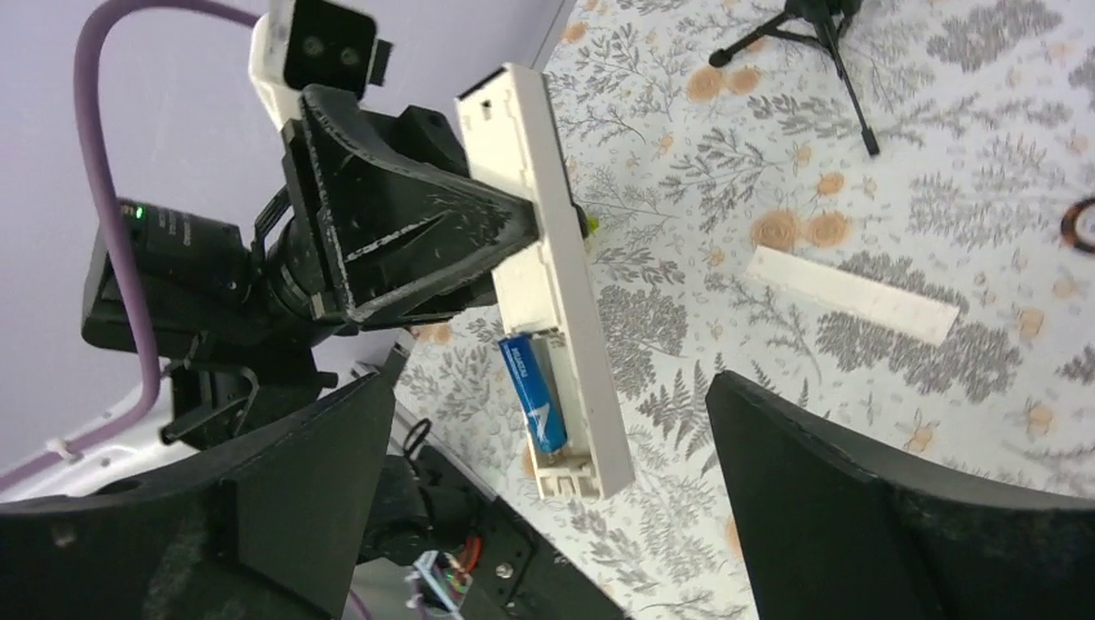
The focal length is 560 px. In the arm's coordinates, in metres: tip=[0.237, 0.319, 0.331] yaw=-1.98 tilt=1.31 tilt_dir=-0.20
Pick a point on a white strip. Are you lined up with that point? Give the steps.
White strip: pixel (914, 315)
Going straight down, the gripper lands at: (849, 471)
Gap right in the picture ≈ 0.060 m
Gap up in the picture ≈ 0.100 m
Picture right, in the arm's axes = (cos(yaw), sin(yaw)) = (cos(-1.98), sin(-1.98)) = (-0.398, -0.917)
Picture up, in the arm's axes = (-sin(yaw), cos(yaw)) = (0.917, -0.398)
Move = gap right × picture right + gap up × picture up = 0.060 × (-0.398, -0.917) + 0.100 × (0.917, -0.398) = (0.068, -0.095) m
New position = tip + move = (0.237, 0.319) + (0.068, -0.095) = (0.305, 0.224) m
Distance to move = √(0.068² + (-0.095)²) = 0.117 m
Lined up (within 0.02 m)? 0.117 ≥ 0.02, so no
